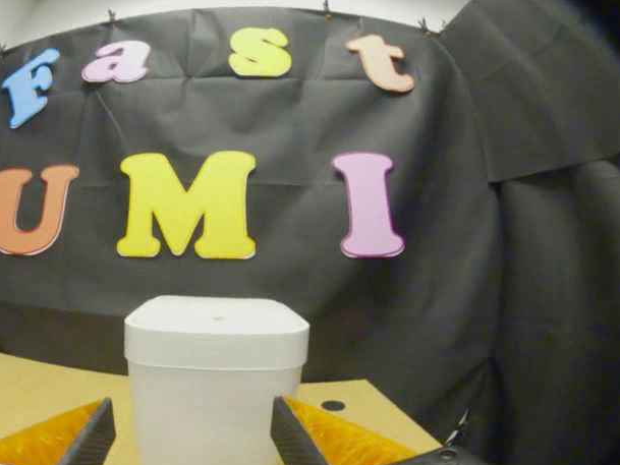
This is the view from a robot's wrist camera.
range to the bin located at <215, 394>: 28.5 centimetres
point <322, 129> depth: 86.8 centimetres
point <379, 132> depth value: 87.2 centimetres
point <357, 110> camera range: 88.8 centimetres
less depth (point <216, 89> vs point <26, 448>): Point <26, 448>
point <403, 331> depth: 81.2 centimetres
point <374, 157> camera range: 84.4 centimetres
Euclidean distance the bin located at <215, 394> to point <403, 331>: 64.1 centimetres
